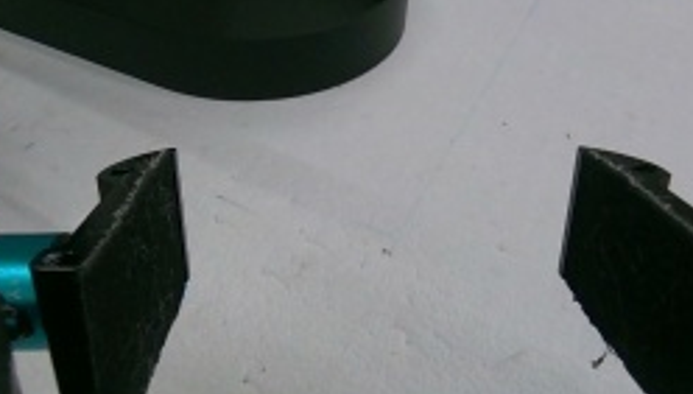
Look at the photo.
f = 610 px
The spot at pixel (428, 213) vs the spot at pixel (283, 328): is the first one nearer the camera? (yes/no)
No
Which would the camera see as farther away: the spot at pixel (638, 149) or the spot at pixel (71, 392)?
The spot at pixel (638, 149)
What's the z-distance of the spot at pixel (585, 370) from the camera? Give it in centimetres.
~17.5 cm
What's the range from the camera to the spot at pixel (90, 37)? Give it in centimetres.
~26.9 cm
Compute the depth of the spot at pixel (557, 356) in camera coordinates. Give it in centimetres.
~17.7 cm
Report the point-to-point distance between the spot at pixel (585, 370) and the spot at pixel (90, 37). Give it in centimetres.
~23.8 cm
